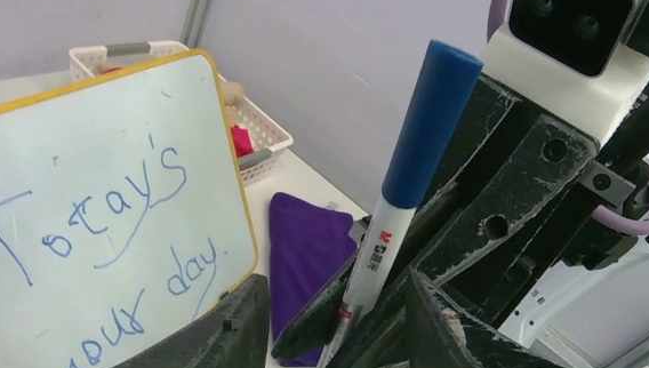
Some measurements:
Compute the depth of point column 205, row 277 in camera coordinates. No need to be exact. about 22 inches
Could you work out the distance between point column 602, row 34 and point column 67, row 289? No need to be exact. about 16 inches
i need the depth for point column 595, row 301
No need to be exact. about 31 inches
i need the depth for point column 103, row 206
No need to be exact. about 17 inches
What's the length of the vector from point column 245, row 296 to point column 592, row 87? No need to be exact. about 6 inches
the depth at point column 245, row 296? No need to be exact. about 5 inches
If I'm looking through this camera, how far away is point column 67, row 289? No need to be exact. about 16 inches
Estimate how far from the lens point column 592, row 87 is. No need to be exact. about 7 inches
